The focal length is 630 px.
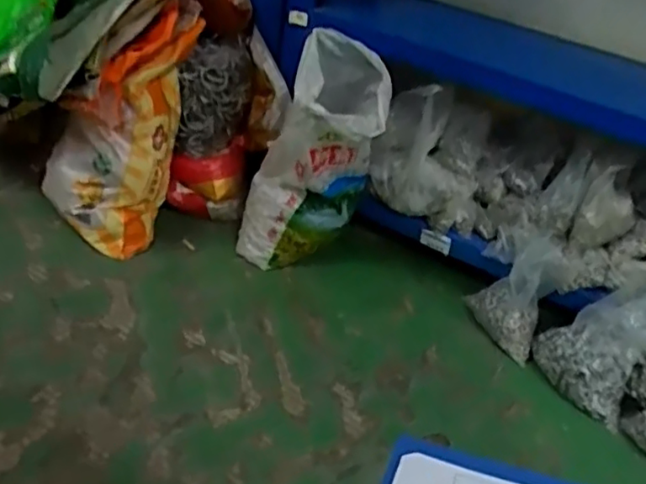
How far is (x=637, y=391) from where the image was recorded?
52.73 inches

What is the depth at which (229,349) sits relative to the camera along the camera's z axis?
1.419 meters

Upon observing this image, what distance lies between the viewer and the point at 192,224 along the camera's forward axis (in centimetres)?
171.3

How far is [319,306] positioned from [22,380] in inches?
26.82

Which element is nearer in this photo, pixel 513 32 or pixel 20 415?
pixel 20 415

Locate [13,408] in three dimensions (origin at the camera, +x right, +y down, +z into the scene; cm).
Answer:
(-62.3, 33.7, 126.6)

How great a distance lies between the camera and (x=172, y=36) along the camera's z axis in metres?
1.377

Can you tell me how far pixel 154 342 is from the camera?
4.537ft

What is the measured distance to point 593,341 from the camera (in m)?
1.314

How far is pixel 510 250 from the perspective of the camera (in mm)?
1509

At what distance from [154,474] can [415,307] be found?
28.98 inches

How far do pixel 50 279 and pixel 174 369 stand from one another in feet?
1.567

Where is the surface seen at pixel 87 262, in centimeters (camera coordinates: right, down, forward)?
(-60.5, 5.3, 161.7)

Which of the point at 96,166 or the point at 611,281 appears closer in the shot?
the point at 611,281

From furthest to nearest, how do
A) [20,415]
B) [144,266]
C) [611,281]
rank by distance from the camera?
[144,266], [611,281], [20,415]

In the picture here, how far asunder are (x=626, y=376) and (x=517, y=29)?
0.877 m

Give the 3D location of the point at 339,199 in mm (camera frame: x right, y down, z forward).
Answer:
(39, -101, 1496)

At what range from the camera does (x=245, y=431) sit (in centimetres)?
124.5

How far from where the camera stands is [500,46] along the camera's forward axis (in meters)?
1.597

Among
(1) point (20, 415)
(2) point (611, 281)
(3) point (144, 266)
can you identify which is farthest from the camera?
(3) point (144, 266)

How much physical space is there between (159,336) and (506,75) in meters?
1.079

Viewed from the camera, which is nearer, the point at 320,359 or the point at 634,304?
the point at 634,304

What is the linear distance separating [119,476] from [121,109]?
2.811 feet
